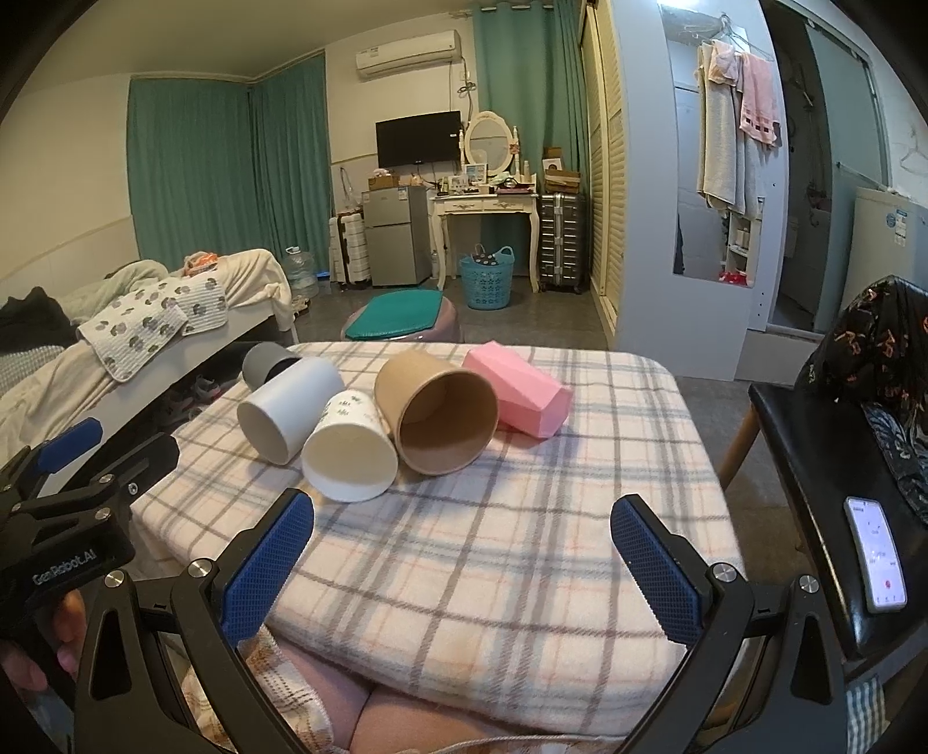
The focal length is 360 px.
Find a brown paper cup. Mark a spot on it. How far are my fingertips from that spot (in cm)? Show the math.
Where the fingertips would meet: pixel (466, 488), depth: about 12.9 cm
Brown paper cup: pixel (439, 409), depth: about 34.6 cm
Forward = object depth - fingertip depth = 34.6 - 12.9 = 21.7 cm
Right of the fingertips: about -2.4 cm
Down from the fingertips: about -1.7 cm
Total distance = sqrt(forward^2 + right^2 + down^2) = sqrt(21.7^2 + (-2.4)^2 + (-1.7)^2) = 21.9 cm
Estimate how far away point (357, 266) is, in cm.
272.4
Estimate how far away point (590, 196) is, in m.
2.183
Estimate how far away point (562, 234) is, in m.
2.168
